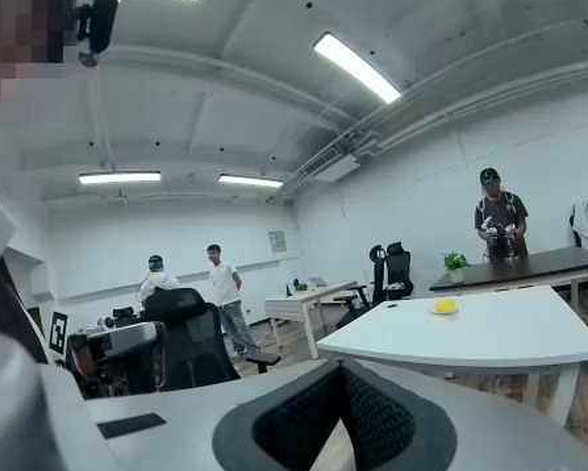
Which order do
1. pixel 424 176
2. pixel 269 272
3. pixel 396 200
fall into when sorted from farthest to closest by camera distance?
pixel 269 272 > pixel 396 200 > pixel 424 176

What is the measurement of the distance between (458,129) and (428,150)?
606mm

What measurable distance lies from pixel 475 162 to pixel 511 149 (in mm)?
566

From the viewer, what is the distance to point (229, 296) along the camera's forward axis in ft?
9.72

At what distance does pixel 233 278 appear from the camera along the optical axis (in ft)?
10.12

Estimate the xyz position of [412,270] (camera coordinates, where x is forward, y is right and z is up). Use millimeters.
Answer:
(3062, 2080, -585)

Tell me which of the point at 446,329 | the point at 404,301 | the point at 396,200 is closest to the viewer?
the point at 446,329

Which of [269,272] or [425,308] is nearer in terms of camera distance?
[425,308]

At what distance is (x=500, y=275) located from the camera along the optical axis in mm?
811

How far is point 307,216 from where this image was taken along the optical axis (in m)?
5.53

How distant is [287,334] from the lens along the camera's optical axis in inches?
132.94

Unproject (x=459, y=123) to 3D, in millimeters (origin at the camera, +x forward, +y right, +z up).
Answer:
(2284, 2450, 1903)

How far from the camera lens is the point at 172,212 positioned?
438.4 cm

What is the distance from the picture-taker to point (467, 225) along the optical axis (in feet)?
7.50

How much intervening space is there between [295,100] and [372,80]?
1.39 meters

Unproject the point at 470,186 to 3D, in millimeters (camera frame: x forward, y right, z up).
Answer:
(2232, 2545, 845)

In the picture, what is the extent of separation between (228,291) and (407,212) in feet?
10.71

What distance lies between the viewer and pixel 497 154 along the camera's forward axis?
6.074ft

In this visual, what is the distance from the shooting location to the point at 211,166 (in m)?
3.77

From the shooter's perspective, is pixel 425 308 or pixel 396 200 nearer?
pixel 425 308

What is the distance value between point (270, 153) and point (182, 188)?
2010 mm

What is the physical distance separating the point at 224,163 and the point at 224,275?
216.2 cm

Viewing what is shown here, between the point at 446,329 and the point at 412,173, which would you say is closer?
the point at 446,329
